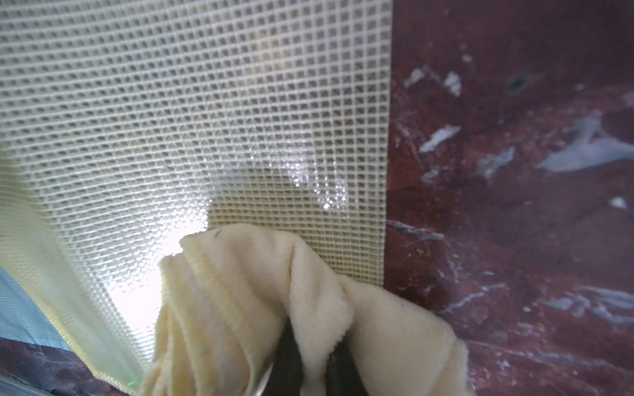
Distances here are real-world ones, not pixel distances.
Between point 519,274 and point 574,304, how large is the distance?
0.85 inches

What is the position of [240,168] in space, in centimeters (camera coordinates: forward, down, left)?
(8.4, -1.0, 2.7)

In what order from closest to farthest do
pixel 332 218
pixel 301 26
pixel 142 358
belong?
1. pixel 301 26
2. pixel 332 218
3. pixel 142 358

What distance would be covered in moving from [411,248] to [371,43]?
0.07 m

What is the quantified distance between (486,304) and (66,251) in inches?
7.66

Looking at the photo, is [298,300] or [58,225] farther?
[58,225]

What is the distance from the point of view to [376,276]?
3.73 inches

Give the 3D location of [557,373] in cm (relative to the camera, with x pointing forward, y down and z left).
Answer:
(9.2, 6.9, -10.2)

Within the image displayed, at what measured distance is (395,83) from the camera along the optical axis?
6.6 centimetres

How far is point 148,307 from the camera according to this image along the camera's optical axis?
12.3 cm

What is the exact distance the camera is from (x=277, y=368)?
60mm

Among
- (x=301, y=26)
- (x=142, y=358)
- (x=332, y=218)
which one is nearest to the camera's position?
(x=301, y=26)

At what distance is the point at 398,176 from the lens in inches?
3.00

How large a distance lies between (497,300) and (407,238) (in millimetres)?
42

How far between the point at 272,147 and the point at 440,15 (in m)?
0.06

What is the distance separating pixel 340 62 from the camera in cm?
6.6

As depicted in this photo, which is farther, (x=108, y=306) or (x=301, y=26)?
(x=108, y=306)

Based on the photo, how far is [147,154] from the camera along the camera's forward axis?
8.7cm

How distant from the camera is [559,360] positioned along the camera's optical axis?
3.53 inches

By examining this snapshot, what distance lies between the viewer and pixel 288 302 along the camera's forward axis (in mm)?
82

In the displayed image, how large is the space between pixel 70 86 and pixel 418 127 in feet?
0.40

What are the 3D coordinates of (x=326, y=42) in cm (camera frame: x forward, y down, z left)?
(6.5, -4.2, -0.4)

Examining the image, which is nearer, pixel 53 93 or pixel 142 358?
pixel 53 93
